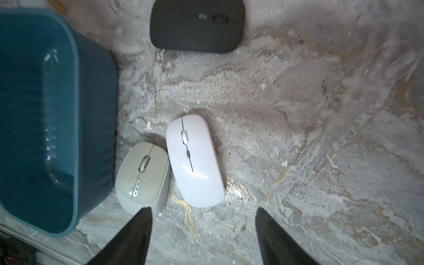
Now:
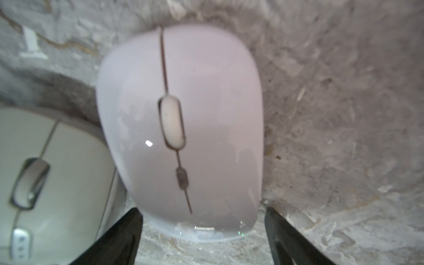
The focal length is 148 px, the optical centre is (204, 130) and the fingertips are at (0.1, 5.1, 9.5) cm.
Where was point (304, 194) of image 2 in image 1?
[250, 173]
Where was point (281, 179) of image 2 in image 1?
[235, 165]
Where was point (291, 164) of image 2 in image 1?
[236, 156]
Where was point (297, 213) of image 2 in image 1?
[253, 188]
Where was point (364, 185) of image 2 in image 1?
[274, 163]
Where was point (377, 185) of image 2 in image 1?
[280, 162]
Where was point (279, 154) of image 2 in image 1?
[229, 152]
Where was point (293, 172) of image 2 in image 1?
[239, 160]
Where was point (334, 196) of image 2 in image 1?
[264, 172]
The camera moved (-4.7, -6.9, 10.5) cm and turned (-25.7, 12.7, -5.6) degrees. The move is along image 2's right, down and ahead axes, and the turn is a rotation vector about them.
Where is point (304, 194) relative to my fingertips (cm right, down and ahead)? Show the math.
Same point in image 1: (250, 173)
Lens distortion: small
With the camera's turn undone = (250, 173) rotated by (25.7, -12.7, 5.6) degrees = (214, 107)
Disparity in x = 214 - 304 = -90 px
Pixels from centre = 214 - 204 = 10 px
Depth = (focal length × move right - pixels from centre × move ahead) / disparity = (148 × (-4.7) - 10 × 10.5) / (-90) = (-695.6 - 105) / (-90) = -800.6 / (-90) = 8.9 cm
Right of the camera ≈ 6.1 cm
Down from the camera ≈ 3.6 cm
Offset = (right, down, depth) - fingertips = (6.1, 3.6, 8.9) - (0.1, 5.1, 9.5) = (6.0, -1.5, -0.6) cm
Between the fingers? no
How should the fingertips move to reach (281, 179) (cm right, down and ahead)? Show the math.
Same point in image 1: (235, 165)
Lens distortion: small
With the camera's turn undone = (235, 165) rotated by (25.7, -12.7, 5.6) degrees = (201, 98)
Disparity in y = 98 - 179 = -81 px
Pixels from centre = 98 - 130 = -32 px
Depth = (focal length × move down - pixels from centre × move ahead) / disparity = (148 × (-6.9) - (-32) × 10.5) / (-81) = (-1021.2 - (-336)) / (-81) = -685.2 / (-81) = 8.5 cm
Right of the camera ≈ 4.4 cm
Down from the camera ≈ 2.6 cm
Offset = (right, down, depth) - fingertips = (4.4, 2.6, 8.5) - (0.1, 5.1, 9.5) = (4.3, -2.5, -1.0) cm
Between the fingers? no
